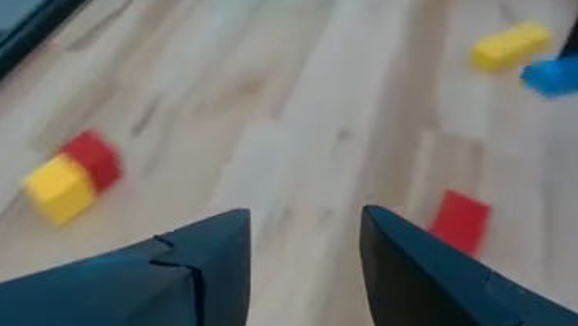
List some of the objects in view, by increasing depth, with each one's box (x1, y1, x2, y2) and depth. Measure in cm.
red block: [430, 190, 490, 256], 32.8 cm
yellow block: [24, 153, 96, 225], 34.0 cm
red block: [61, 129, 121, 193], 35.7 cm
yellow block: [471, 22, 551, 72], 44.6 cm

